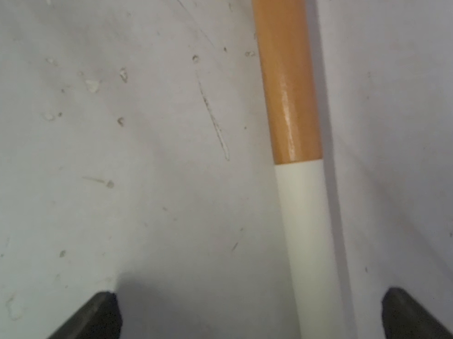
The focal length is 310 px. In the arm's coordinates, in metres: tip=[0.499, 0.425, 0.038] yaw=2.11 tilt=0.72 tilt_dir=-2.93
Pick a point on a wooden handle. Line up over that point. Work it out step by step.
Wooden handle: pixel (284, 64)
Where the gripper would land: (237, 293)
Error right in the image ≈ 0.011 m
Error up in the image ≈ 0.074 m
Image right, in the arm's axes = (cos(yaw), sin(yaw)) = (cos(2.11), sin(2.11)) = (-0.513, 0.858)
Image up, in the arm's axes = (-sin(yaw), cos(yaw)) = (-0.858, -0.513)
Move = error right × image right + error up × image up = 0.011 × (-0.513, 0.858) + 0.074 × (-0.858, -0.513) = (-0.069, -0.029) m
New position = tip + move = (0.499, 0.425) + (-0.069, -0.029) = (0.430, 0.396) m
Distance to move = √((-0.069)² + (-0.029)²) = 0.075 m
Already lined up (within 0.02 m)? 0.075 ≥ 0.02, so no
